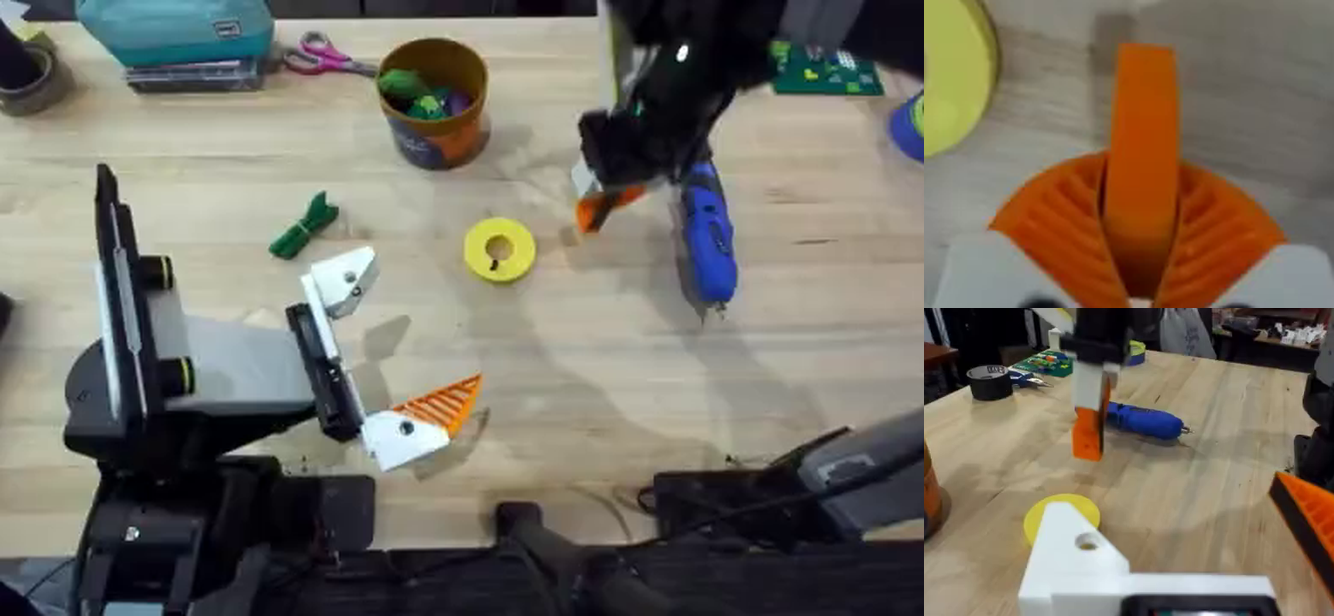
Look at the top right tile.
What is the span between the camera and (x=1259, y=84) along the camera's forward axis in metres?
0.287

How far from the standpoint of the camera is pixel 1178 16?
0.273 meters

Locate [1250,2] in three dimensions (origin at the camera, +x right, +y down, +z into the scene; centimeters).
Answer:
(5.0, -6.2, 26.9)

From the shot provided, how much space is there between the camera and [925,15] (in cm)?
25.7

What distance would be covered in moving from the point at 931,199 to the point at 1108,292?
0.623 ft

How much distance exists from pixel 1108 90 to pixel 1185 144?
0.044m

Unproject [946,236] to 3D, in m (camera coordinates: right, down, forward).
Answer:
(-0.092, 0.041, 0.331)

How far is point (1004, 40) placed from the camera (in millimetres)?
279

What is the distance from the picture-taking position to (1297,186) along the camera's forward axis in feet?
1.027

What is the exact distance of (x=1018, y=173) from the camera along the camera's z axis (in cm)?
31.2

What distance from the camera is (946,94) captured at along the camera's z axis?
275 mm

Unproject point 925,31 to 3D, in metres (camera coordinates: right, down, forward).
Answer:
(-0.082, -0.049, 0.261)

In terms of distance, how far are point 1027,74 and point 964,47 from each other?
0.107ft

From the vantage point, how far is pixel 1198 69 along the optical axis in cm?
28.4

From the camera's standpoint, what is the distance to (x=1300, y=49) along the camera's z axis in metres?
0.279
